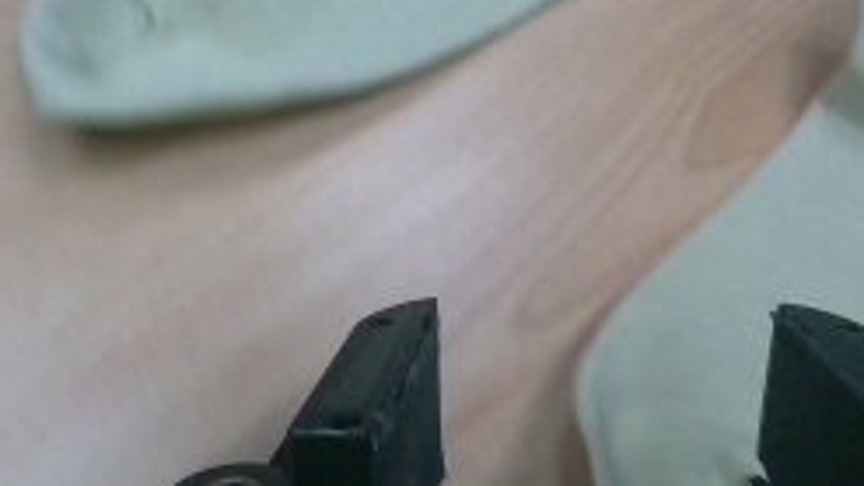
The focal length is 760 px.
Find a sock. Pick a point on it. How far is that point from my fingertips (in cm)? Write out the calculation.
Where the fingertips would meet: at (600, 390), depth ≈ 11.4 cm
Sock: at (222, 15), depth ≈ 16.3 cm
Forward = object depth - fingertip depth = 16.3 - 11.4 = 4.9 cm
Right of the fingertips ≈ -7.7 cm
Down from the fingertips ≈ -7.7 cm
Total distance = √(forward² + right² + down²) = √(4.9² + (-7.7)² + (-7.7)²) = 11.9 cm
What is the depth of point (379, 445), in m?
0.07
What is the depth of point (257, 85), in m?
0.16
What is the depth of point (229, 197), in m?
0.14
